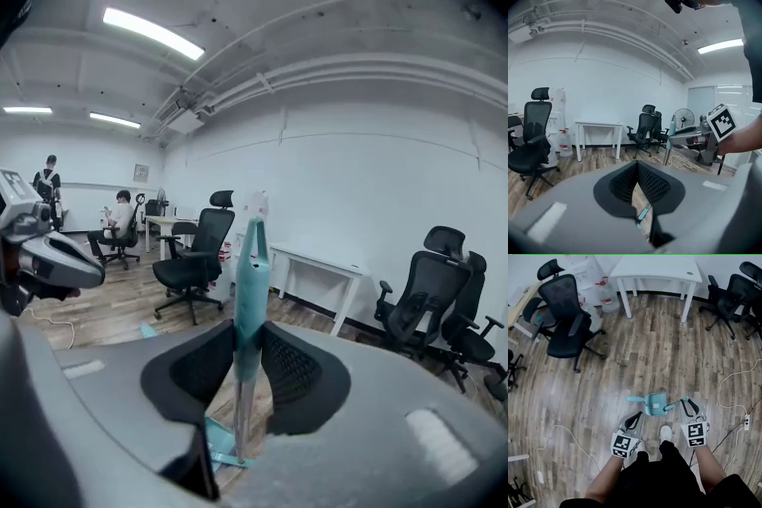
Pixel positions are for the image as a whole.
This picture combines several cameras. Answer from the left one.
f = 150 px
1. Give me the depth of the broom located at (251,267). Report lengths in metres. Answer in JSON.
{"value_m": 0.09}
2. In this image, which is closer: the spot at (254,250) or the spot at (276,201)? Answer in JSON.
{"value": "spot at (254,250)"}
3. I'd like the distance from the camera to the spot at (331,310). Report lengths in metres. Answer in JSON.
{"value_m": 1.55}
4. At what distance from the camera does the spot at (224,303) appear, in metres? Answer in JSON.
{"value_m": 1.57}
